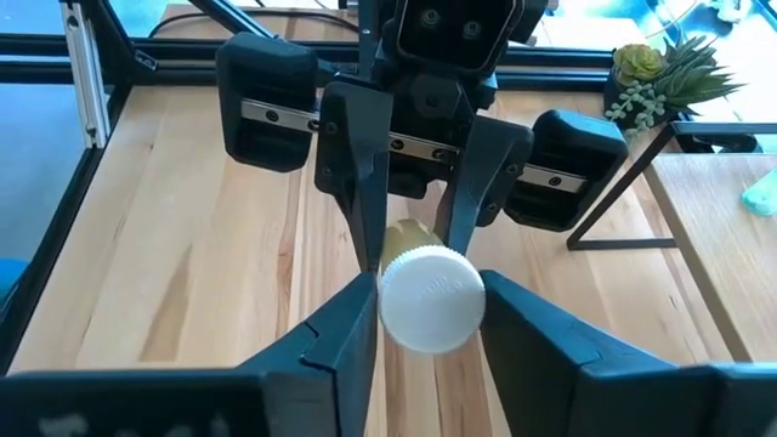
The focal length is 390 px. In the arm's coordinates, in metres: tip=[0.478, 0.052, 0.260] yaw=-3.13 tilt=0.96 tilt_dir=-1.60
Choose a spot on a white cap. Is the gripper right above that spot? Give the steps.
White cap: at (432, 289)
Going straight down, the gripper lands at: (435, 285)
Error right in the image ≈ -0.003 m
Error up in the image ≈ -0.007 m
Image right, in the arm's axes = (cos(yaw), sin(yaw)) = (cos(-3.13), sin(-3.13)) = (-1.000, -0.012)
Image up, in the arm's axes = (-sin(yaw), cos(yaw)) = (0.012, -1.000)
Move = error right × image right + error up × image up = -0.003 × (-1.000, -0.012) + (-0.007) × (0.012, -1.000) = (0.003, 0.007) m
Target = tip + move = (0.478, 0.052) + (0.003, 0.007) = (0.481, 0.059) m
Length of the move = √(0.003² + 0.007²) = 0.008 m
Lined up (within 0.02 m)? 0.008 < 0.02, so yes
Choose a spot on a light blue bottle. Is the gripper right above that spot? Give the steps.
Light blue bottle: at (754, 200)
Going straight down, the gripper lands at: (435, 285)
Error right in the image ≈ 0.250 m
Error up in the image ≈ 0.122 m
Image right, in the arm's axes = (cos(yaw), sin(yaw)) = (cos(-3.13), sin(-3.13)) = (-1.000, -0.012)
Image up, in the arm's axes = (-sin(yaw), cos(yaw)) = (0.012, -1.000)
Move = error right × image right + error up × image up = 0.250 × (-1.000, -0.012) + 0.122 × (0.012, -1.000) = (-0.249, -0.125) m
Target = tip + move = (0.478, 0.052) + (-0.249, -0.125) = (0.229, -0.073) m
Length of the move = √((-0.249)² + (-0.125)²) = 0.279 m
Lined up (within 0.02 m)? 0.279 ≥ 0.02, so no
